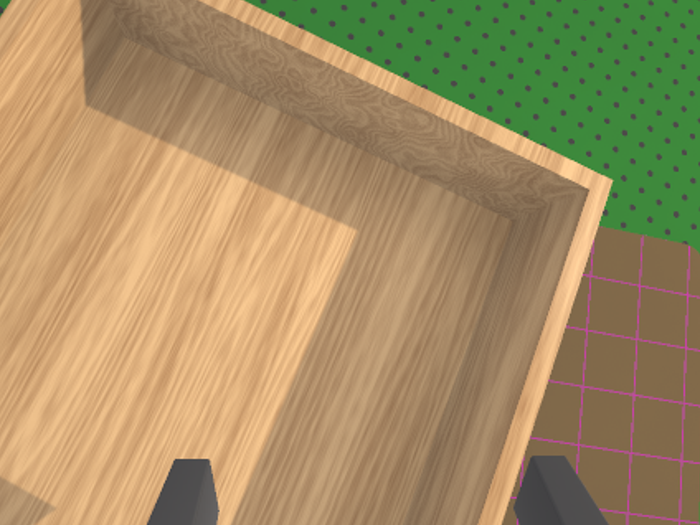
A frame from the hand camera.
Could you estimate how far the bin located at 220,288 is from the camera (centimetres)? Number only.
17.7
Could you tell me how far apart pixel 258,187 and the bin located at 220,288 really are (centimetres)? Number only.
4.3
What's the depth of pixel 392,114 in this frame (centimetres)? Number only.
15.9
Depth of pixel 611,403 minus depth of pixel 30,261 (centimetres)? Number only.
3.6
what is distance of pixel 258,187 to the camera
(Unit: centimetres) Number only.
18.5
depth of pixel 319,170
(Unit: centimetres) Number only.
19.0
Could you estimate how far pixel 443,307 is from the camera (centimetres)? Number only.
19.2
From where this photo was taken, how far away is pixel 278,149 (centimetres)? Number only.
18.8
